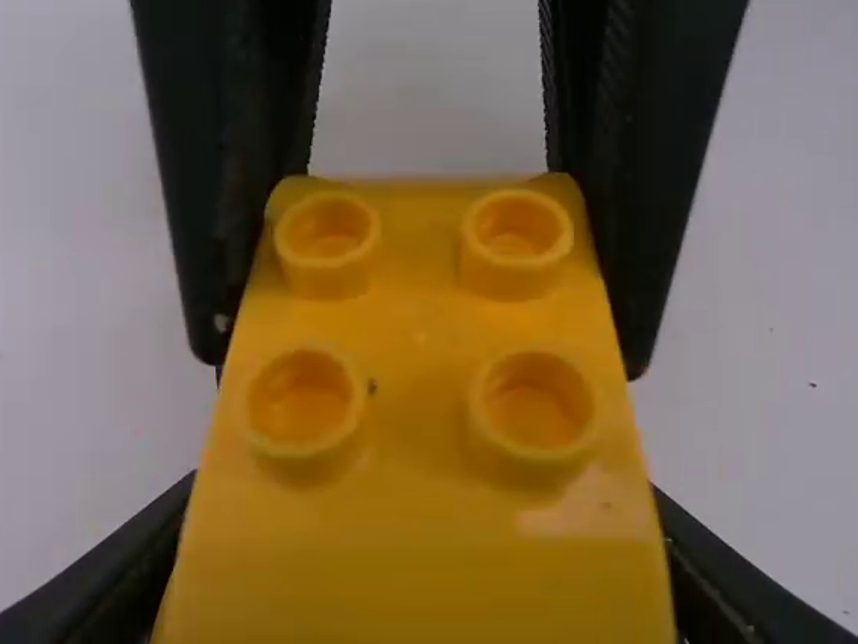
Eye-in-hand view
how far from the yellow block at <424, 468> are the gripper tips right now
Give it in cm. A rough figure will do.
Roughly 5 centimeters.
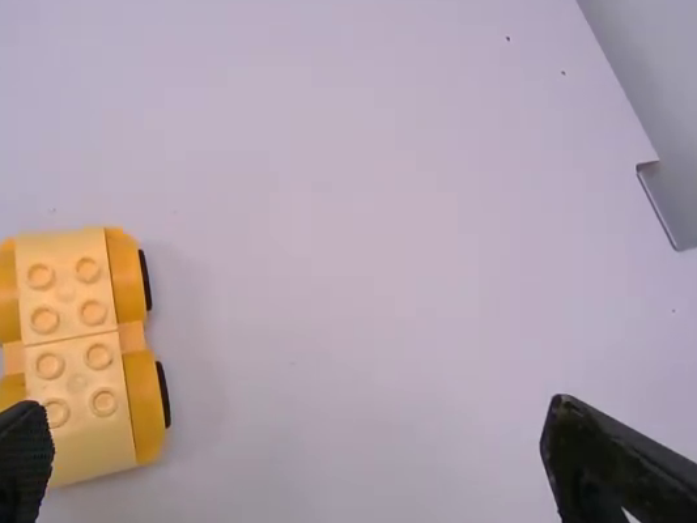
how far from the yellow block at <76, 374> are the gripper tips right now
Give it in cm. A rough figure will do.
Roughly 11 centimeters.
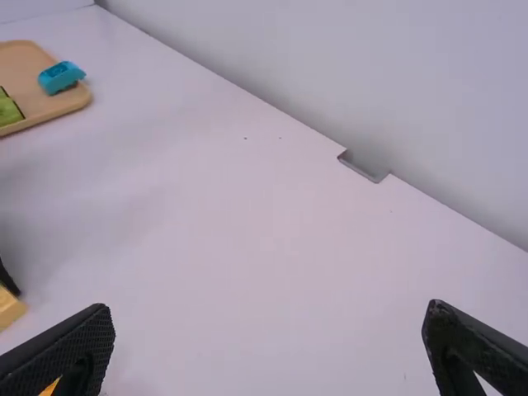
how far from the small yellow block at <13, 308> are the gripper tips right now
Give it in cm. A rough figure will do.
Roughly 27 centimeters.
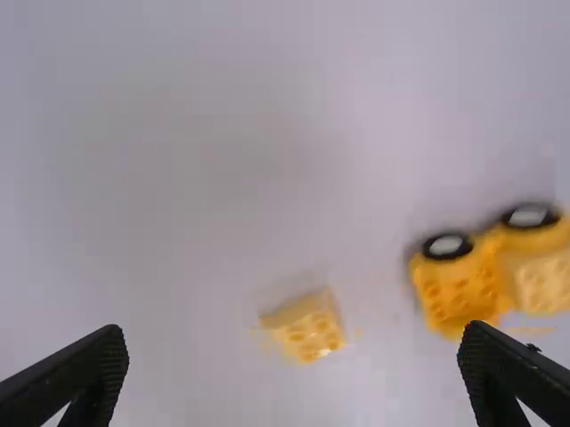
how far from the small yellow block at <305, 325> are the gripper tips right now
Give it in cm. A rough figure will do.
Roughly 12 centimeters.
